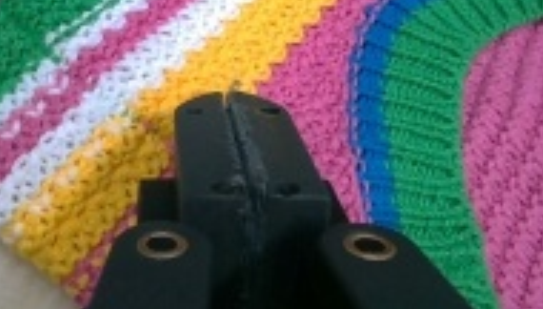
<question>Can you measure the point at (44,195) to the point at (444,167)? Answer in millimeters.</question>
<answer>around 68 millimeters</answer>
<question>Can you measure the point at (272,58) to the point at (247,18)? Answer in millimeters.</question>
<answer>around 12 millimeters</answer>
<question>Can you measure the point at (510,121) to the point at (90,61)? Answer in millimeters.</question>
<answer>around 89 millimeters</answer>
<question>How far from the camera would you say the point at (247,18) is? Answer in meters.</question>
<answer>around 0.120 meters</answer>
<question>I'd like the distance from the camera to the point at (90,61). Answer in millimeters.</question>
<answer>around 114 millimeters</answer>
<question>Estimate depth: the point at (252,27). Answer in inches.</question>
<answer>around 4.6 inches</answer>
